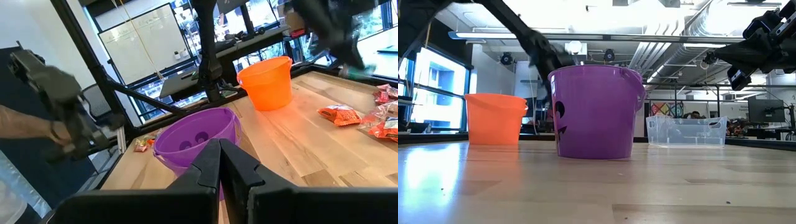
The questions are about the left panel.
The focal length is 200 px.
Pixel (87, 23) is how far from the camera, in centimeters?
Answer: 323.2 centimeters
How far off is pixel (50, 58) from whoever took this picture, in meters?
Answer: 2.779 meters
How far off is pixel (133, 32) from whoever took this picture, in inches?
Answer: 128.2 inches
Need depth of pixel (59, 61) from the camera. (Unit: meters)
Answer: 2.895 meters
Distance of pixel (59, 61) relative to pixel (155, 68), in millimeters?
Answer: 1380 millimeters
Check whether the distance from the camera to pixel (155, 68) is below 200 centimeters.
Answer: no
